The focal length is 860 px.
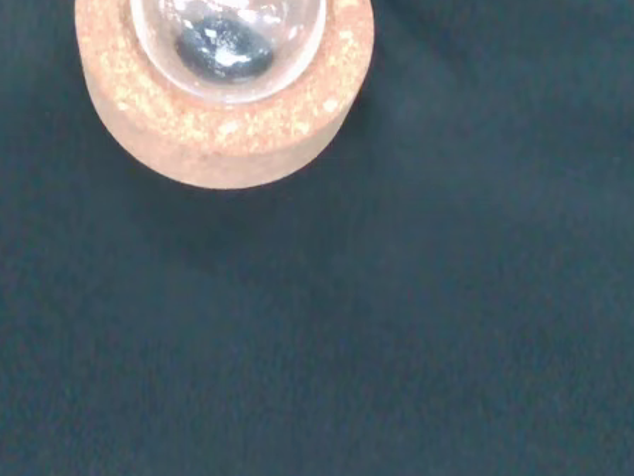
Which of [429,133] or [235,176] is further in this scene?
[429,133]

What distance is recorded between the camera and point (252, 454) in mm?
225

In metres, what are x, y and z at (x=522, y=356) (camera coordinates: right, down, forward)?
(0.058, 0.034, 0.246)

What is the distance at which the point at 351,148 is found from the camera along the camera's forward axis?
0.254 meters

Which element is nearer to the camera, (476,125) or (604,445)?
(604,445)

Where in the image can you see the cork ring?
(218, 114)

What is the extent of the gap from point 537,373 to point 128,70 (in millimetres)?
139

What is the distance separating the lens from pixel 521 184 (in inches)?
10.25

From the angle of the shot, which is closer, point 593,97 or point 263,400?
point 263,400

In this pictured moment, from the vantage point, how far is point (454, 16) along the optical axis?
27.2cm

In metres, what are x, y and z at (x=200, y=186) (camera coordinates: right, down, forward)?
(-0.033, -0.014, 0.241)

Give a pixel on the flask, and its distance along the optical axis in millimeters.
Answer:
(231, 19), 210 millimeters

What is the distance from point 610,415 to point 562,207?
0.062m

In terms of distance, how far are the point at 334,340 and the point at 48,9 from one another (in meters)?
0.125

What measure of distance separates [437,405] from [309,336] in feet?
0.131

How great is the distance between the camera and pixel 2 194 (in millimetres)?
232

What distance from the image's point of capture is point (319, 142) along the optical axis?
236 mm

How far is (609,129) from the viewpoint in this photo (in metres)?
0.271

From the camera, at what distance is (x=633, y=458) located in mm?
243
